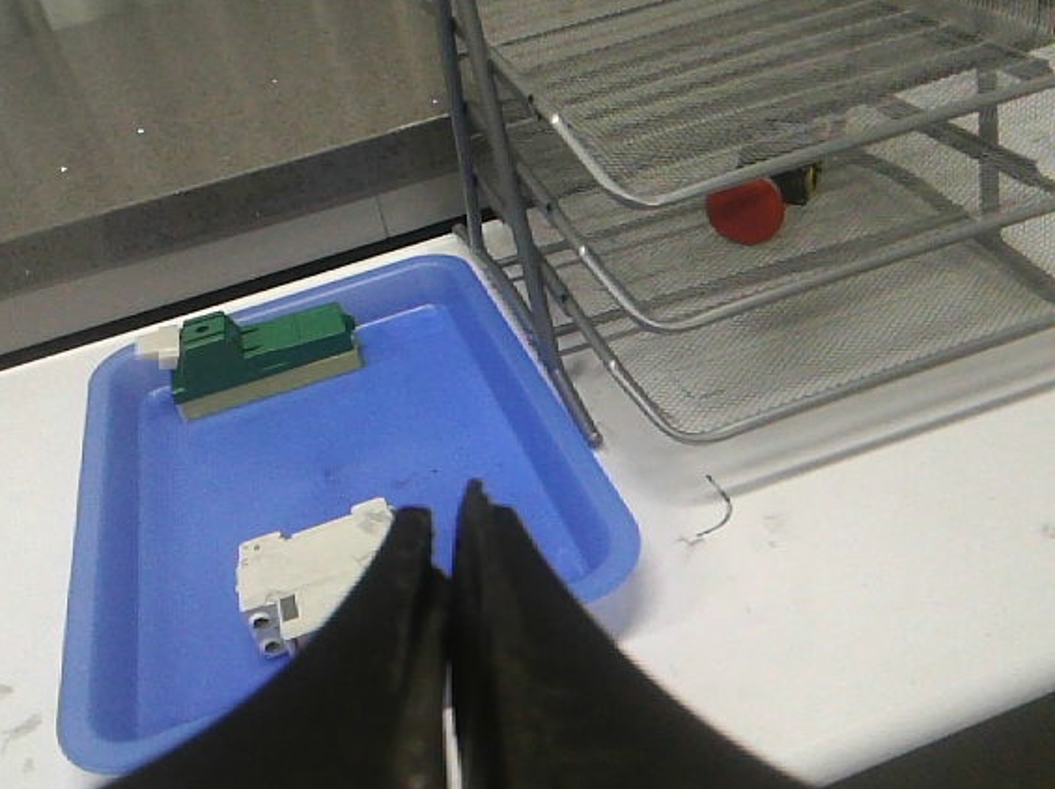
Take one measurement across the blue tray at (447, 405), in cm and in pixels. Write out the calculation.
Physical size ≈ 25.8 cm
Edges: (71, 580), (558, 400)
Size in the image = √((558 − 71)² + (580 − 400)²) = 519 px
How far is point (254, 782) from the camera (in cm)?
6.1
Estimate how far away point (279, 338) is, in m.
0.579
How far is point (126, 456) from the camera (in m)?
0.546
